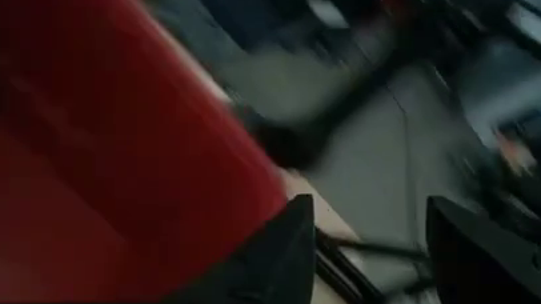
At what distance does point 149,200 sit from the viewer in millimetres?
447

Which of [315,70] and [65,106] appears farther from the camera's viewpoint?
[315,70]

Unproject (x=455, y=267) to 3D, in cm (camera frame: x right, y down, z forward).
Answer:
(3.7, 2.3, 8.3)

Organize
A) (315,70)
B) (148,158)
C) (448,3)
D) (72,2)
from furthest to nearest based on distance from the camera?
(315,70) > (448,3) > (148,158) > (72,2)

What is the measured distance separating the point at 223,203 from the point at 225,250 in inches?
2.26

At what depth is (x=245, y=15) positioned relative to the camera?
193.5cm

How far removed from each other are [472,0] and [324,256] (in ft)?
1.649

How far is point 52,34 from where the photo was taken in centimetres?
38.0

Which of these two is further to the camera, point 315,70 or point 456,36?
point 315,70

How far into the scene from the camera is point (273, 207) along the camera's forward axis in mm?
426

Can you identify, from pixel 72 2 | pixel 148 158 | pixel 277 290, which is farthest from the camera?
pixel 148 158

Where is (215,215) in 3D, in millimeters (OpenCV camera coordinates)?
(-53, 62, 438)

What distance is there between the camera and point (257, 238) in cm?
8.2

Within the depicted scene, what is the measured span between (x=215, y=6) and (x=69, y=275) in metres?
1.609

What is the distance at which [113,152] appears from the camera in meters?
0.428

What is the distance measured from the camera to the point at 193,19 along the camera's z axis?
96.87 inches

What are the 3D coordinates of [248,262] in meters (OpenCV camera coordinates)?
(-0.003, 0.018, 0.071)

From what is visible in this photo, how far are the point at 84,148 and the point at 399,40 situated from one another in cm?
38.1

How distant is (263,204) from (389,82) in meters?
0.262

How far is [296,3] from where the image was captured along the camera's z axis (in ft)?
6.635

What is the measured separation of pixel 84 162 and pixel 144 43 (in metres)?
0.146

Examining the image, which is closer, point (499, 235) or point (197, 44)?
point (499, 235)

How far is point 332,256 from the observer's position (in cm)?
80.6
